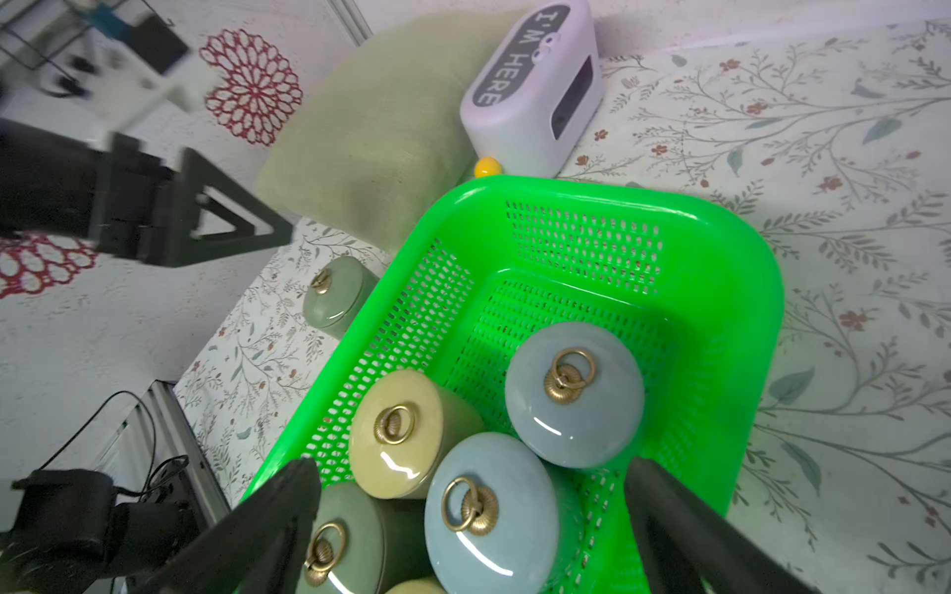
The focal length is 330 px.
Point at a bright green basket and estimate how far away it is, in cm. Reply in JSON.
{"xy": [526, 254], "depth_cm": 34.0}
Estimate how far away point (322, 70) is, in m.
0.67
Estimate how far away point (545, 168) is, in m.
0.39
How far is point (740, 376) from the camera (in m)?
0.16
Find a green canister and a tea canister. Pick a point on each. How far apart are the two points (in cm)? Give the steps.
Green canister: at (342, 285), depth ≈ 34.6 cm
Tea canister: at (572, 378), depth ≈ 19.0 cm
Offset in the image plane ≈ 19.9 cm
Depth offset = 34.6 − 19.0 = 15.6 cm
Total distance = √(offset in the image plane² + depth offset²) = √(19.9² + 15.6²) = 25.3 cm
